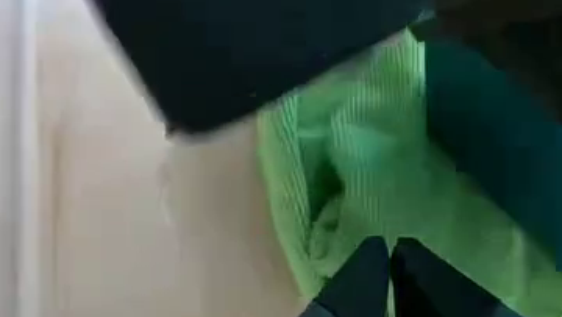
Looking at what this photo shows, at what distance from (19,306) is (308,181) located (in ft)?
0.349

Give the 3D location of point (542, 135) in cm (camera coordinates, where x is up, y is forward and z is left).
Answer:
(0.7, 14.1, -7.7)

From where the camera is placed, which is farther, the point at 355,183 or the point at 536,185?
the point at 355,183

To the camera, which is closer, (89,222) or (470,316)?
(470,316)

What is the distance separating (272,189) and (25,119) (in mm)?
92

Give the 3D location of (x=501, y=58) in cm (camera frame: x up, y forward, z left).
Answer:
(2.2, 10.9, -4.9)

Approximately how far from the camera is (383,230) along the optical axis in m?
0.189

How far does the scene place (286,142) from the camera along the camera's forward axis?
0.198 metres

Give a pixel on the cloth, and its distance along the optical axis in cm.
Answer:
(372, 178), 19.7 cm

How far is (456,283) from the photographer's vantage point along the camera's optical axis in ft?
0.253

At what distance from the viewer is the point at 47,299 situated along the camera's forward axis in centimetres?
18.1

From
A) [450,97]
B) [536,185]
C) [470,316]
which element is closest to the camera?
[470,316]

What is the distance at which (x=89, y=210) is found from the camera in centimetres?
19.3

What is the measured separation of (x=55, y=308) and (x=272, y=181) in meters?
0.086

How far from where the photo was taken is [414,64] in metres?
0.211

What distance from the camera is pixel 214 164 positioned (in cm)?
20.8

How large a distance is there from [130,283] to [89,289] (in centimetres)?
1.3

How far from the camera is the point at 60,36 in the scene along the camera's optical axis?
211 millimetres
